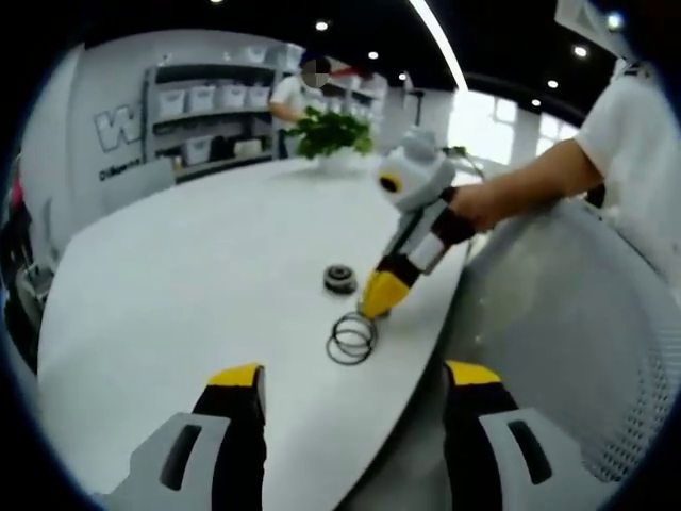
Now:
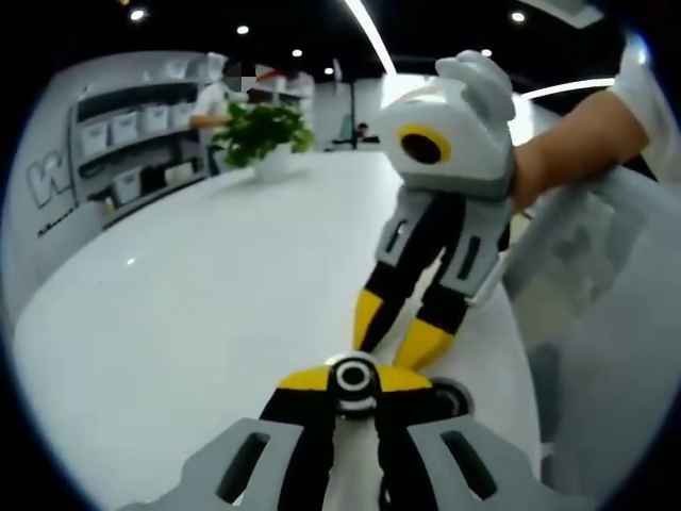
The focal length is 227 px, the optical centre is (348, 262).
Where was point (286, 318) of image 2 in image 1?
[320, 254]
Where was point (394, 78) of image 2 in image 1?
[464, 94]
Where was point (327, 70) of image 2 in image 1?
[401, 76]
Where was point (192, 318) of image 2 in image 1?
[265, 246]
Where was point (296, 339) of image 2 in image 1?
[322, 263]
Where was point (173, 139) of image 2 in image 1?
[246, 117]
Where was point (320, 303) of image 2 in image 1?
[341, 252]
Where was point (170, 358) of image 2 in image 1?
[248, 260]
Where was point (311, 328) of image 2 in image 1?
[331, 261]
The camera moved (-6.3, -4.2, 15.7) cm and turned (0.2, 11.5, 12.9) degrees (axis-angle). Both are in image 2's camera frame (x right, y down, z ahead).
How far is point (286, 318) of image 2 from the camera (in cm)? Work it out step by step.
Same point in image 1: (320, 254)
Lens distortion: small
Without the rotation = (320, 254) rotated by (-0.2, -11.5, -12.9) degrees = (271, 266)
Shift in y = 266 - 318 = -52 px
Pixels from centre = 266 - 262 = 4 px
Depth = (focal length * move down - pixels from centre * move ahead) / shift = (227 * (-4.2) - 4 * 15.7) / (-52) = (-953.4 - 62.8) / (-52) = -1016.2 / (-52) = 19.5 cm
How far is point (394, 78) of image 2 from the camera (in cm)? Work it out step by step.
Same point in image 1: (464, 94)
Lens distortion: too large to triangulate
Depth by eye ~ 366.9 cm
